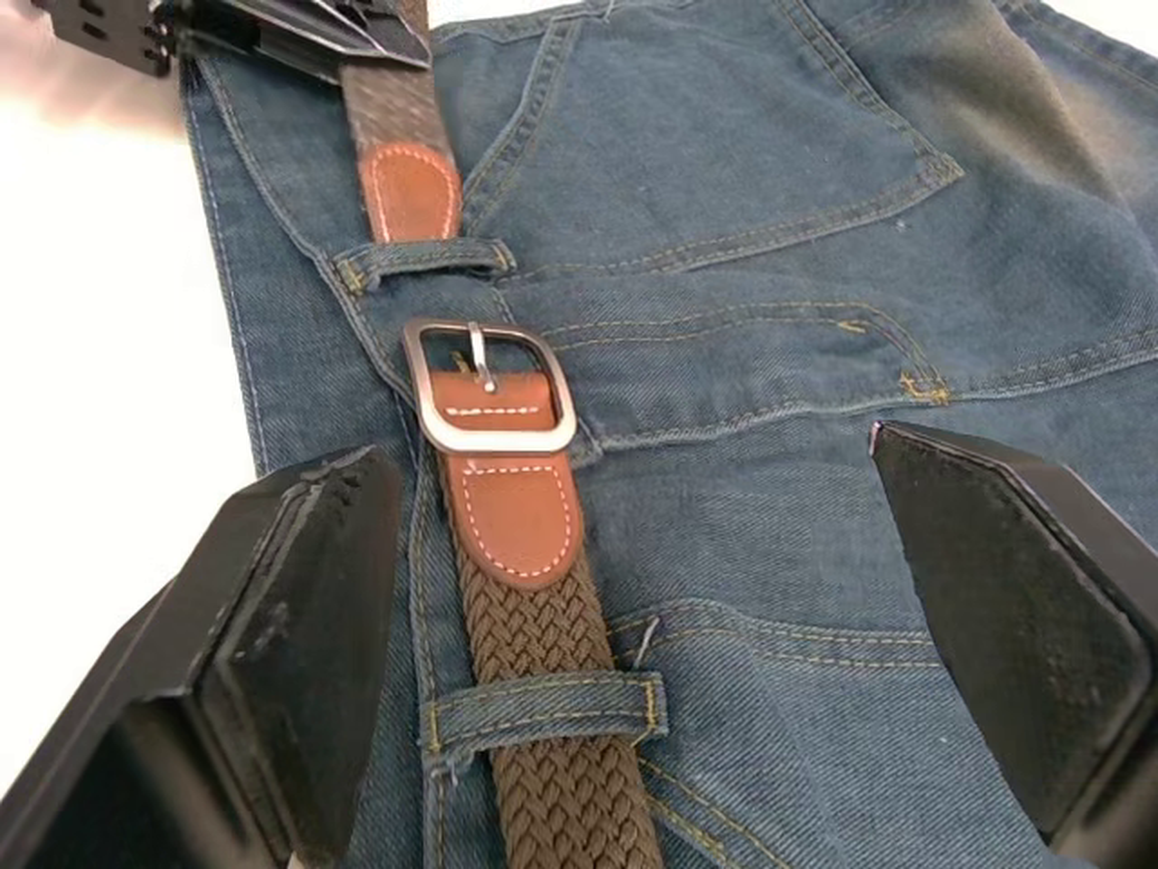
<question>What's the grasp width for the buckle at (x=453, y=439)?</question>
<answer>About 3.3 cm, judging by the image.</answer>
